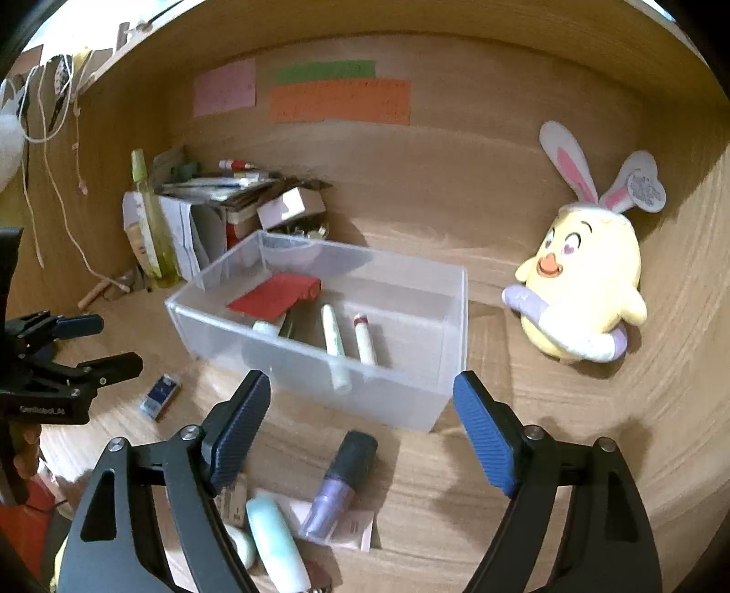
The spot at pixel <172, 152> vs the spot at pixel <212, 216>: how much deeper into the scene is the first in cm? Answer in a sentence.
My estimate is 4.9 cm.
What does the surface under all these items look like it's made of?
Light-coloured wood
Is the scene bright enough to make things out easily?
Yes, it's well lit, with soft shadows on the wooden surface.
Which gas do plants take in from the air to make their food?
Carbon dioxide
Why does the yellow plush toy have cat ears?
They're bunny ears, not cat ears.
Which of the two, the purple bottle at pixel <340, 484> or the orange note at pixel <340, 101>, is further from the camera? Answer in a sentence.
The orange note, it's more distant.
